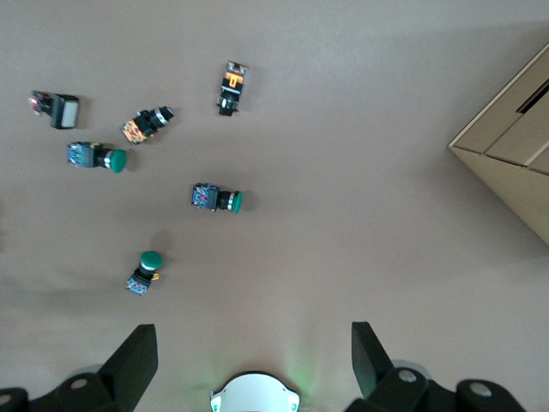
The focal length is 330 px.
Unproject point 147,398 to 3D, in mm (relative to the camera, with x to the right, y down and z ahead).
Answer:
(-278, 414, 712)

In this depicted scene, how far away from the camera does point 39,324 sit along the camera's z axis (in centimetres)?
64.4

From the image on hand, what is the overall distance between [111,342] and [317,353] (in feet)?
1.366

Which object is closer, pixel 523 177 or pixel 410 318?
pixel 523 177

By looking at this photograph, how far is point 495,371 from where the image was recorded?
2.313ft

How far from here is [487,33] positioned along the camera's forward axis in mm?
488

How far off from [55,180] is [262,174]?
1.136ft

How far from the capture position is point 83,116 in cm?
51.5

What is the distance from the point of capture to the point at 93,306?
63.2 cm

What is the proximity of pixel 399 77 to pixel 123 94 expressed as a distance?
1.394 feet

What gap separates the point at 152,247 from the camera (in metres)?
0.593

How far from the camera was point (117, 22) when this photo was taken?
47.4cm

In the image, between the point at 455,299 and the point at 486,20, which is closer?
the point at 486,20

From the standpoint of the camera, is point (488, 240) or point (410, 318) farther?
point (410, 318)

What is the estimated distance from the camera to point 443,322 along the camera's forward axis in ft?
2.166

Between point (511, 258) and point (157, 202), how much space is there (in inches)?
25.75

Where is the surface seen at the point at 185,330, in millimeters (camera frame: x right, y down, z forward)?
(-180, 242, 654)

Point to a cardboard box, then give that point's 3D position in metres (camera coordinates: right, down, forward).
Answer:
(515, 164), at (0.286, -0.052, 0.394)
